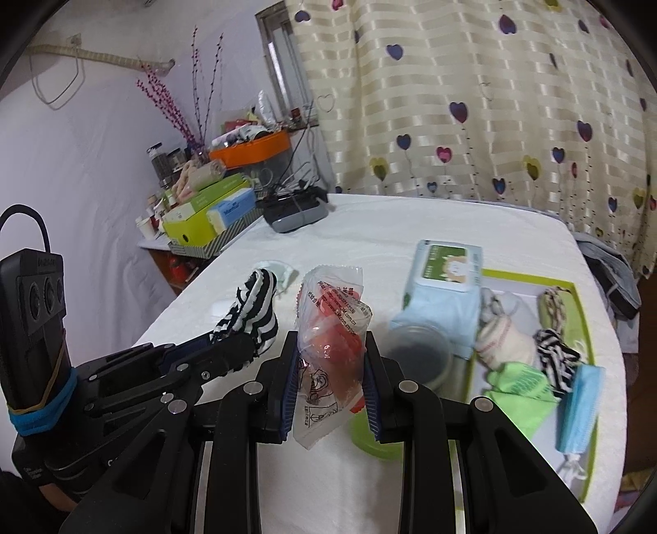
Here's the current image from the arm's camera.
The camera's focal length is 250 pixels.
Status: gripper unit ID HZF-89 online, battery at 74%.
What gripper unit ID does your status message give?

The gripper unit ID is HZF-89.

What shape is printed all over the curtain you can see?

Hearts

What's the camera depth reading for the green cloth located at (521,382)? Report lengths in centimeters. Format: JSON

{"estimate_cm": 15.6}

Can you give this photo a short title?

Tidying a cluttered white table

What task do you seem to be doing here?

Picking up and sorting small items

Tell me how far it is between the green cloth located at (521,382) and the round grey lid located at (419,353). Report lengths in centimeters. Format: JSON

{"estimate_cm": 10.3}

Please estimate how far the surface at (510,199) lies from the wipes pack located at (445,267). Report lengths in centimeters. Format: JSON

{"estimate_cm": 52.9}

